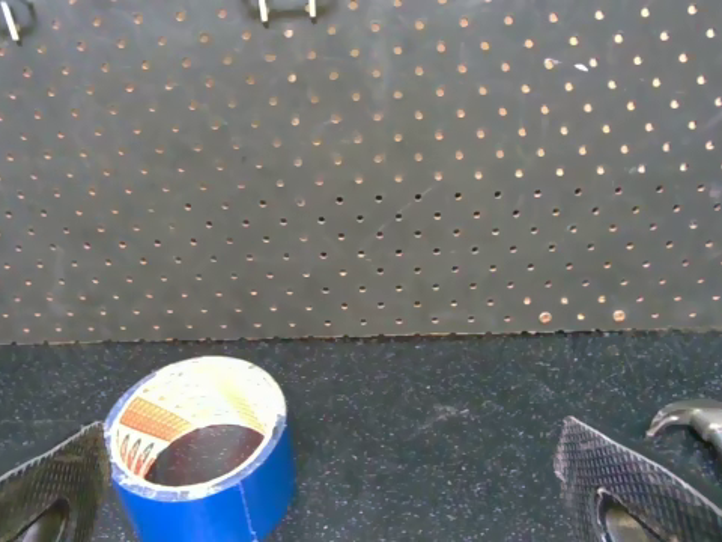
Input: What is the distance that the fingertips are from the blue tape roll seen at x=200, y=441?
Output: Measured at the fingertips, my distance to the blue tape roll seen at x=200, y=441 is 0.220 m.
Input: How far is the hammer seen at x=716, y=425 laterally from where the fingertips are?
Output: Measured sideways from the fingers, the position of the hammer seen at x=716, y=425 is 0.204 m to the right.
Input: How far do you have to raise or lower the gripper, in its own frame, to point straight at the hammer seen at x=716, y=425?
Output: The TCP, moving up or down in the gripper's frame to center on the hammer seen at x=716, y=425, needs to go 0.122 m down.
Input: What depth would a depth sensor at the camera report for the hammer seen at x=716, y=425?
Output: The distance between the lens and the hammer seen at x=716, y=425 is 0.263 m.
